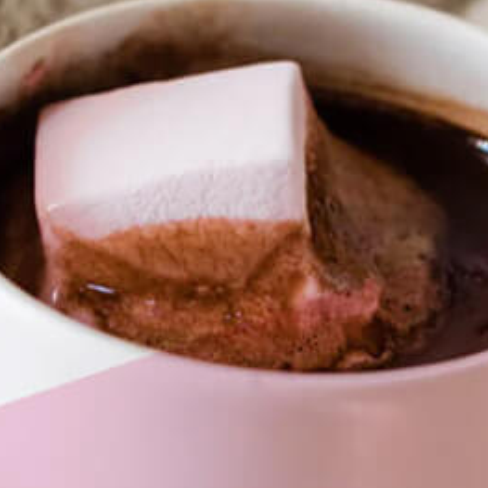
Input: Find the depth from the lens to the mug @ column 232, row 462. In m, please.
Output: Approx. 0.264 m
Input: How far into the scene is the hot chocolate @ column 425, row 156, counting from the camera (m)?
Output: Approx. 0.337 m
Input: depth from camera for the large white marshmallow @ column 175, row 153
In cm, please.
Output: Approx. 29.4 cm
